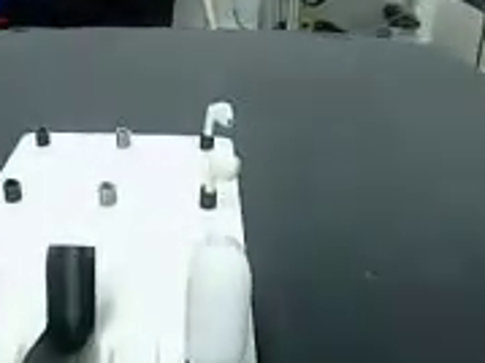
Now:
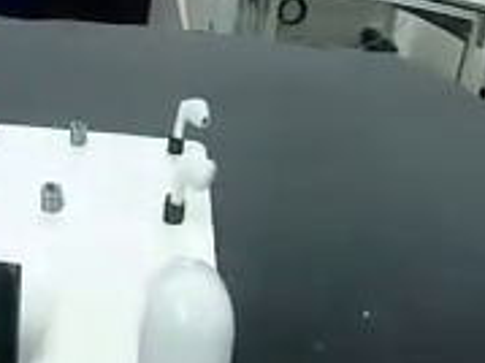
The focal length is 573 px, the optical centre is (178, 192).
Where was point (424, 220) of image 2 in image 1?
[422, 195]
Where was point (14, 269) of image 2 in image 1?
[90, 251]
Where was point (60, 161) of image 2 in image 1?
[111, 162]
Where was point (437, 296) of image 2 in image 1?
[429, 258]
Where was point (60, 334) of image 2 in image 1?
[125, 298]
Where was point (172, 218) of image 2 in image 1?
[206, 204]
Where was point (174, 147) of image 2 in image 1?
[205, 144]
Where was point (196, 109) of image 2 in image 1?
[222, 111]
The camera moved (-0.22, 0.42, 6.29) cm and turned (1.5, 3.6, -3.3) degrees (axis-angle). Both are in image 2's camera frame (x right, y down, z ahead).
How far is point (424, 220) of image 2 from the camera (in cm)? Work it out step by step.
Match in image 1: (422, 195)
Lens distortion: too large to triangulate
Depth by eye ≈ 32.6 cm
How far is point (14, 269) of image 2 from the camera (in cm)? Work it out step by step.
Match in image 1: (90, 251)
Lens distortion: too large to triangulate
Depth by eye ≈ 17.4 cm
